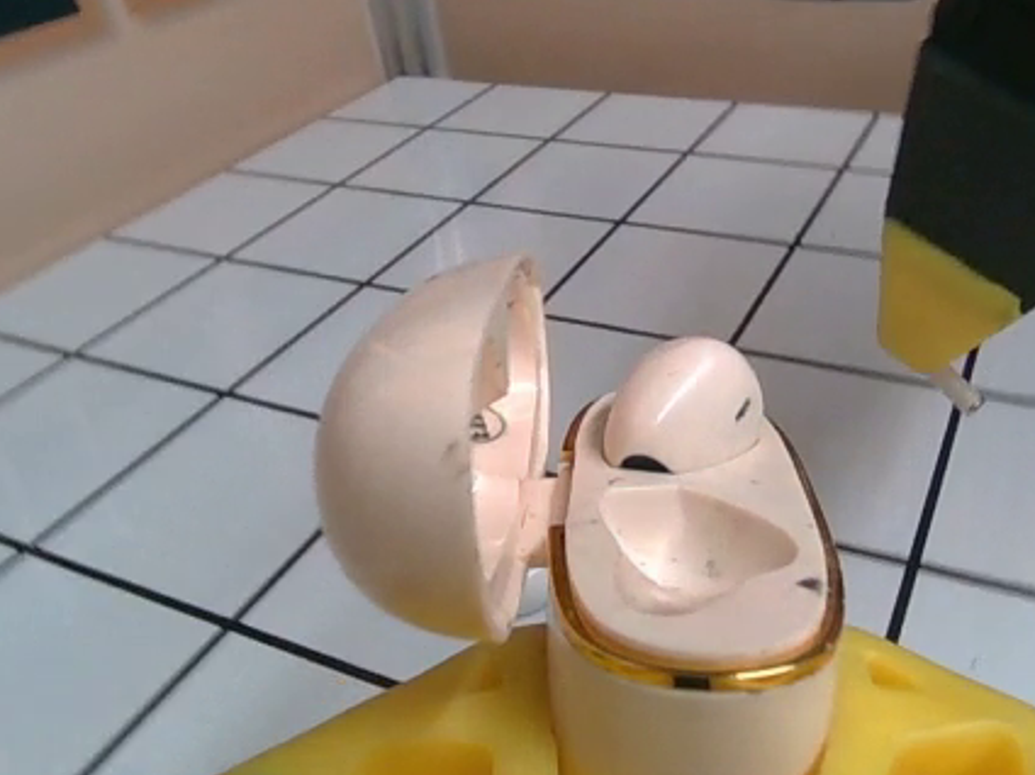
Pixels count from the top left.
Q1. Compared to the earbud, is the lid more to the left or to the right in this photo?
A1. Left.

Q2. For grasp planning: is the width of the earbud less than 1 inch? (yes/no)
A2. Yes.

